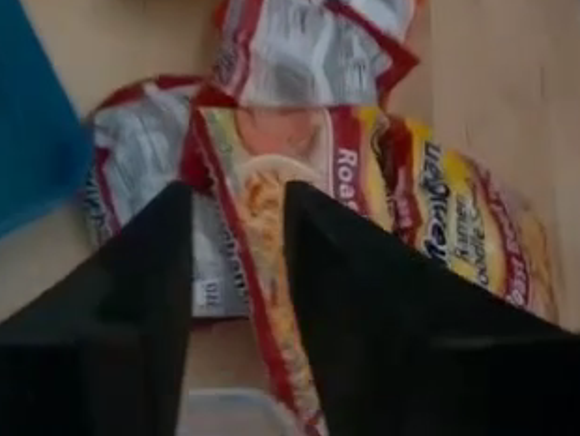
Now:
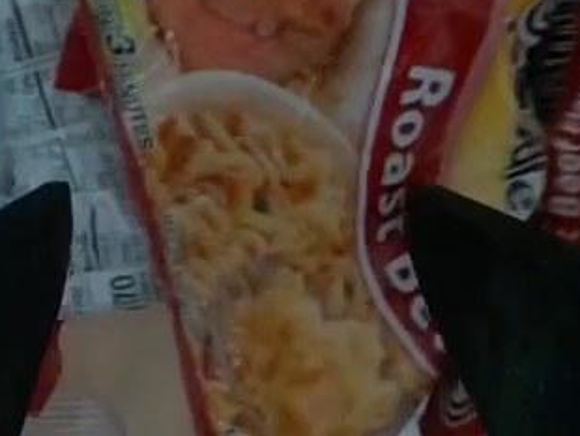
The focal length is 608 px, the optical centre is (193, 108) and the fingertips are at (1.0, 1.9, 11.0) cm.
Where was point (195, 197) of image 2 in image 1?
[262, 212]
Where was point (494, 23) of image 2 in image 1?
[364, 138]
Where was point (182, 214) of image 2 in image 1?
[257, 221]
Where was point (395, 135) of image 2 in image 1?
[341, 176]
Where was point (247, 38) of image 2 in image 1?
[277, 142]
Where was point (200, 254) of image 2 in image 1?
[268, 238]
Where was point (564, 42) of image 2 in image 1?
[388, 161]
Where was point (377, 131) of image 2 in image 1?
[333, 174]
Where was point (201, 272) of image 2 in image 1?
[269, 247]
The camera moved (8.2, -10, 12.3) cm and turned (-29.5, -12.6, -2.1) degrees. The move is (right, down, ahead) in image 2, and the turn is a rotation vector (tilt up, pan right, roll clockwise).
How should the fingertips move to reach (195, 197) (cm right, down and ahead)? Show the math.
Same point in image 1: (262, 212)
Lens distortion: small
Corrected for the turn = (262, 212) rotated by (29.5, 12.6, 2.1) degrees = (415, -110)
Parallax in y = -110 - 197 = -307 px
Pixels from centre = -110 - 108 = -218 px
Depth = (focal length * move down - pixels from centre * move ahead) / parallax = (608 * (-10) - (-218) * 12.3) / (-307) = (-6080 - (-2681.4)) / (-307) = -3398.6 / (-307) = 11.1 cm
Right of the camera = (x - centre x) * depth / focal length = (195 - 193) * 11.1 / 608 = 0.0 cm
Down from the camera = (y - centre y) * depth / focal length = (197 - 108) * 11.1 / 608 = 1.6 cm
Offset = (right, down, depth) - fingertips = (0.0, 1.6, 11.1) - (1.0, 1.9, 11.0) = (-1.0, -0.3, 0.1) cm
Would closing now pinch that exact spot? yes
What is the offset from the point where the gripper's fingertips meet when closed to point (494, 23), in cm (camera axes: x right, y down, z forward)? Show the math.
Same point in image 1: (364, 138)
Lens distortion: small
Corrected for the turn = (364, 138) rotated by (29.5, 12.6, 2.1) degrees = (561, -202)
Parallax in y = -202 - 23 = -225 px
Pixels from centre = -202 - 108 = -310 px
Depth = (focal length * move down - pixels from centre * move ahead) / parallax = (608 * (-10) - (-310) * 12.3) / (-225) = (-6080 - (-3813)) / (-225) = -2267 / (-225) = 10.1 cm
Right of the camera = (x - centre x) * depth / focal length = (494 - 193) * 10.1 / 608 = 5.0 cm
Down from the camera = (y - centre y) * depth / focal length = (23 - 108) * 10.1 / 608 = -1.4 cm
Offset = (right, down, depth) - fingertips = (5.0, -1.4, 10.1) - (1.0, 1.9, 11.0) = (4.0, -3.3, -0.9) cm
Would closing now pinch that exact spot? no
